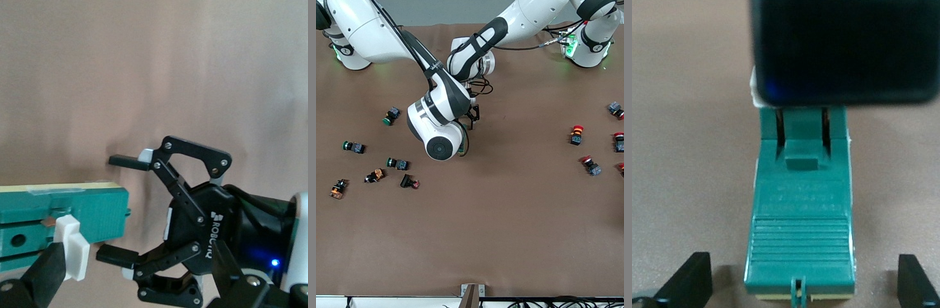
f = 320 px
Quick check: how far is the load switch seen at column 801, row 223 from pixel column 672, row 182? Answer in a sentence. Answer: It comes to 0.091 m.
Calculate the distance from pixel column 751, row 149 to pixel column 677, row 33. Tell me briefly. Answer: Close to 0.141 m.
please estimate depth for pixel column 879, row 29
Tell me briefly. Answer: About 0.070 m.
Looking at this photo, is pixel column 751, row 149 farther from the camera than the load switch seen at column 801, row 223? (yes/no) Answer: yes
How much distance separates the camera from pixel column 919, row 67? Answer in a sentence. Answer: The depth is 0.072 m.
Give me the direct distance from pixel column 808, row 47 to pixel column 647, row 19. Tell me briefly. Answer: Estimated: 0.265 m.
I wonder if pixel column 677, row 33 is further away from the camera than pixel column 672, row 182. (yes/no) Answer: yes
